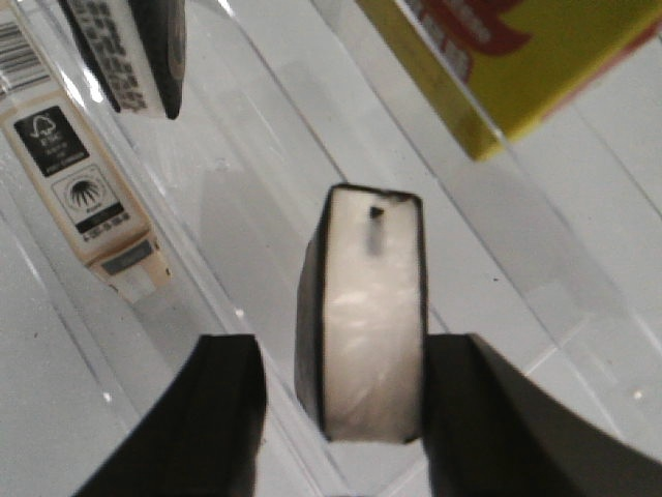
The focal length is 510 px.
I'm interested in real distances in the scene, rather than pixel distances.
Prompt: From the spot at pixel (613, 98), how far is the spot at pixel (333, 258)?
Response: Looks like 32.6 cm.

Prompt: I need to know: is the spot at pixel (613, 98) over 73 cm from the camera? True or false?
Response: false

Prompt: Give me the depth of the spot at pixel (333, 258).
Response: Somewhere near 10.3 cm.

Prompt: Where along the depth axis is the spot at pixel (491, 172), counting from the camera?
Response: 31.2 cm or so.

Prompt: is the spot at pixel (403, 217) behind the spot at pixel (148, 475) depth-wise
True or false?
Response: true

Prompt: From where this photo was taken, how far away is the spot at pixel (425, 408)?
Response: Roughly 9.9 cm from the viewpoint.

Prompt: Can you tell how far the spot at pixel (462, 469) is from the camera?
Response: Estimated at 7.9 cm.

